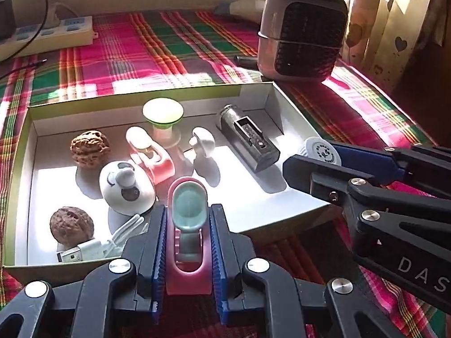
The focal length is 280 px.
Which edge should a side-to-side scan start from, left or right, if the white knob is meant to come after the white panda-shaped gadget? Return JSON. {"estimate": "left"}
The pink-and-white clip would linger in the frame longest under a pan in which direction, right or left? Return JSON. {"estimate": "left"}
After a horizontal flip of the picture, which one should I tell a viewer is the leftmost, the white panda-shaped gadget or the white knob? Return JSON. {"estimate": "the white knob"}
